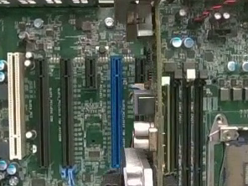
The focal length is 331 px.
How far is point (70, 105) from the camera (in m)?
0.272
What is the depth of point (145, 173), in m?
0.131
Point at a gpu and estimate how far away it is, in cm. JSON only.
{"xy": [141, 169], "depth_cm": 13.4}
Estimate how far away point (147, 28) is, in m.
0.132
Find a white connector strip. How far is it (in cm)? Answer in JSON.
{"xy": [15, 105], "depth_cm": 26.4}
